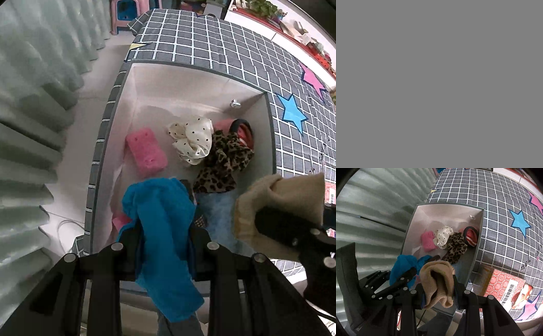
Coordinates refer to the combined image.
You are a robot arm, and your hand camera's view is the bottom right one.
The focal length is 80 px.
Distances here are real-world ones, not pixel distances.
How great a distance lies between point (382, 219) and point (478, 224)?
731 mm

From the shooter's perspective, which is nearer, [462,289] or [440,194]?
[462,289]

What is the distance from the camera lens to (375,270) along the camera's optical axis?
1.912ft

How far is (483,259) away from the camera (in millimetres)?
232

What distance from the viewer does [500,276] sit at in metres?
0.092

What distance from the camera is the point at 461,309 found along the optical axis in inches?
2.42

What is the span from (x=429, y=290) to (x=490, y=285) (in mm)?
89

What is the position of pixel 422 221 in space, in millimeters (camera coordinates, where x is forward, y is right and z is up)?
(270, -65, 126)

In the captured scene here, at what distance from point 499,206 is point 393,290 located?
0.410 m

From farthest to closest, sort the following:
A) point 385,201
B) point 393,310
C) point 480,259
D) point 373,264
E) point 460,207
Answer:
point 373,264
point 385,201
point 480,259
point 460,207
point 393,310

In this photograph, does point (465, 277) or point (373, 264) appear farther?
point (373, 264)

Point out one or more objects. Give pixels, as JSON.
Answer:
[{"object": "box", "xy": [475, 250]}, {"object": "beige sock", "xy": [438, 284]}]

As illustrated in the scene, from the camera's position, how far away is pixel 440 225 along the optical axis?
0.282 metres

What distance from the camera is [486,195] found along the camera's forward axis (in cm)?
21.9

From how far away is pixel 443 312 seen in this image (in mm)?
168

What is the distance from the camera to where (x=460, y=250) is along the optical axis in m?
0.185

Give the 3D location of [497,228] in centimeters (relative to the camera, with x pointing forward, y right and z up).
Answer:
(21.3, 20.0, 9.6)

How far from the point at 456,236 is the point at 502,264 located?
18.3 cm
